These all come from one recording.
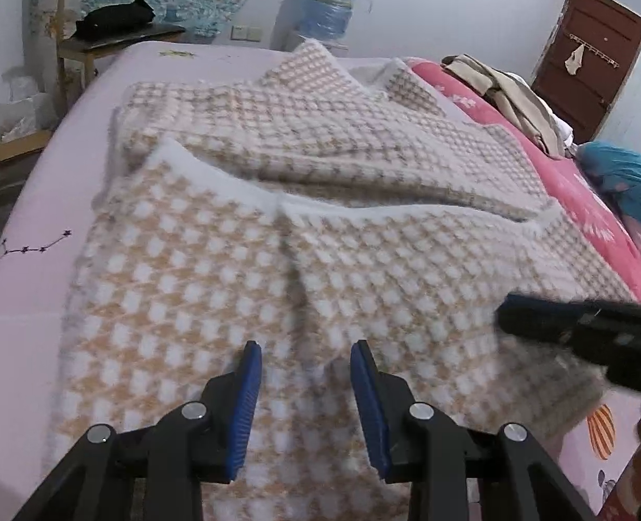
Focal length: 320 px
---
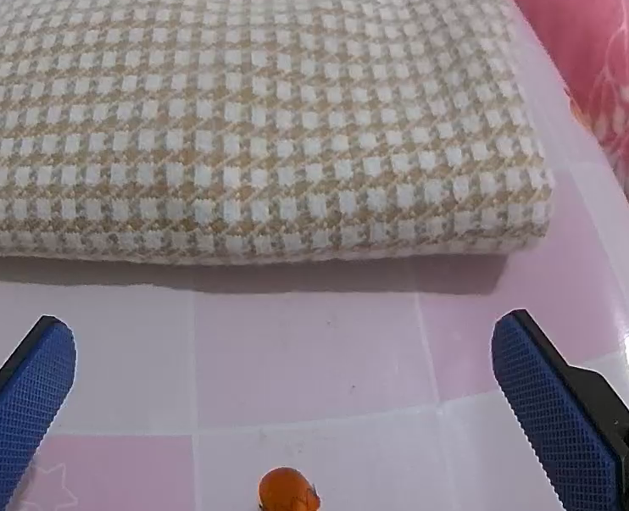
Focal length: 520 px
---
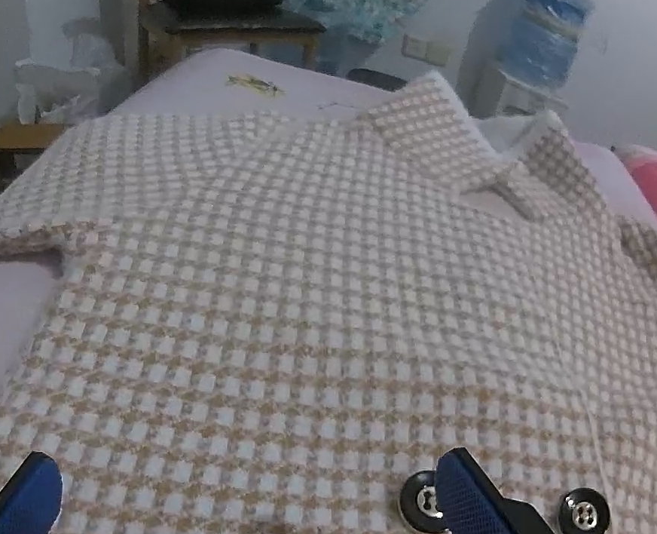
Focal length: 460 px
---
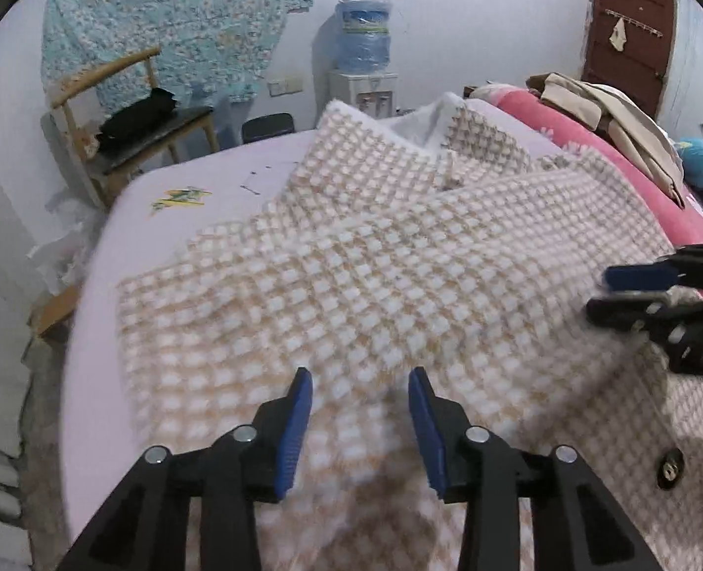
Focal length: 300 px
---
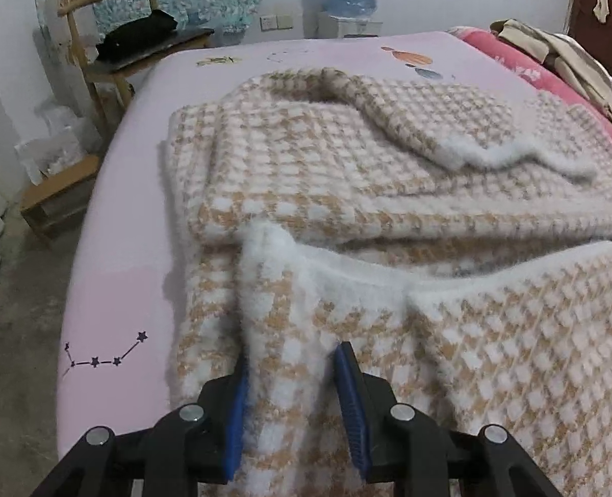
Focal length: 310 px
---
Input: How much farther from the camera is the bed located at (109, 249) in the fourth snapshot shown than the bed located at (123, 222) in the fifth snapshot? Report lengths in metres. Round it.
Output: 0.04 metres
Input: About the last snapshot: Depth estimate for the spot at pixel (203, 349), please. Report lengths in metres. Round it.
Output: around 0.11 metres
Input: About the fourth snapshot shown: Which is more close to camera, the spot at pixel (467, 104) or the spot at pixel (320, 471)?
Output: the spot at pixel (320, 471)
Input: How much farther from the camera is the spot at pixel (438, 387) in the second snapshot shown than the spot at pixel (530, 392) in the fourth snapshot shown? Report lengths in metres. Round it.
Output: 0.09 metres
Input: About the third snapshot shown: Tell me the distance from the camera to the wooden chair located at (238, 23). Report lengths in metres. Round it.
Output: around 0.97 metres
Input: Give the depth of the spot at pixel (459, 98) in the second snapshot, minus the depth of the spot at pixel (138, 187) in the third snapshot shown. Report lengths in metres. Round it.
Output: -0.06 metres
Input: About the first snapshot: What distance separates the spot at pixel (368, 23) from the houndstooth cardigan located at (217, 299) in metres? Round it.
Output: around 1.86 metres
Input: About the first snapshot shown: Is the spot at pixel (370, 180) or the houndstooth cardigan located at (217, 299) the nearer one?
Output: the houndstooth cardigan located at (217, 299)
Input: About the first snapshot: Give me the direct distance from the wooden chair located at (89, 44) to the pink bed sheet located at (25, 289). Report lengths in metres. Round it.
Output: around 1.00 metres
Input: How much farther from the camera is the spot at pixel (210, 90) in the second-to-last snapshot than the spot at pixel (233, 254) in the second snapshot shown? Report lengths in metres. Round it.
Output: 0.85 metres
